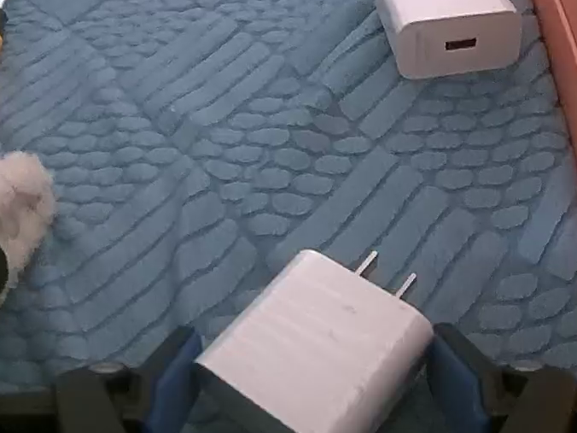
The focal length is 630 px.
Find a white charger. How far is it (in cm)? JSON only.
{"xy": [316, 360], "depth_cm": 12.9}
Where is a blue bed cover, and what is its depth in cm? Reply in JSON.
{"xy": [216, 104], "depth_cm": 25.5}
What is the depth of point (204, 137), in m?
0.24
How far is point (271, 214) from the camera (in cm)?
21.4
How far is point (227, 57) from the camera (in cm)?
27.6
